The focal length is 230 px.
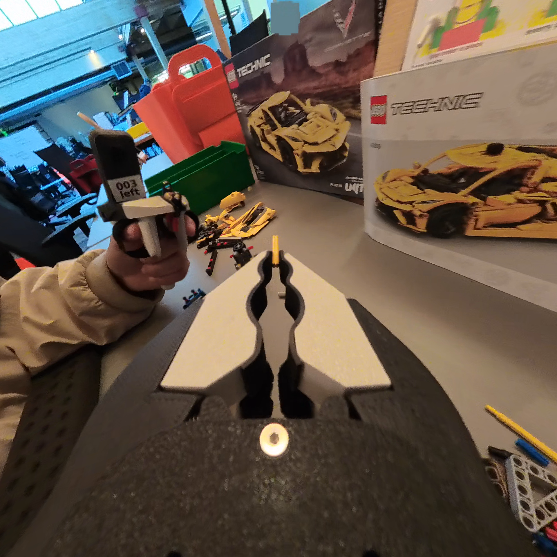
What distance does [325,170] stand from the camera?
0.462m

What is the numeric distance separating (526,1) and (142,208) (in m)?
0.350

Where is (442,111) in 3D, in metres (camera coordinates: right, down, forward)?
(0.142, -0.145, 0.203)

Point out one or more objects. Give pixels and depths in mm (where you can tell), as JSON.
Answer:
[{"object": "yellow axle pin", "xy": [275, 250]}, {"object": "instruction booklet", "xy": [458, 156], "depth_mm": 211}]

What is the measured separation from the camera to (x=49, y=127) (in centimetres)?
462.8

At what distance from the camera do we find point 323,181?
0.484 meters

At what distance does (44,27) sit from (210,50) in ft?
20.853

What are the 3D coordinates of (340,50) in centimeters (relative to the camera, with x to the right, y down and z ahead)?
(8.4, -30.9, 31.6)

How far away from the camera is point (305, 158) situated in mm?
484

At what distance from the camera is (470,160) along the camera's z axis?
20.6 cm

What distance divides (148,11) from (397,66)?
733.4 centimetres

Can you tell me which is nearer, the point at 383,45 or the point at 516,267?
the point at 516,267

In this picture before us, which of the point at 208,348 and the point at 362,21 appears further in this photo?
the point at 362,21

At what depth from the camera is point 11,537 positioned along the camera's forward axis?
203mm

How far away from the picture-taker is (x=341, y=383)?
0.064 meters

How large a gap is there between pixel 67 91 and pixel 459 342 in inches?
281.91

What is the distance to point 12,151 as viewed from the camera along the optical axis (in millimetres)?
4074

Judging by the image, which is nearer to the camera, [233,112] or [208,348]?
[208,348]
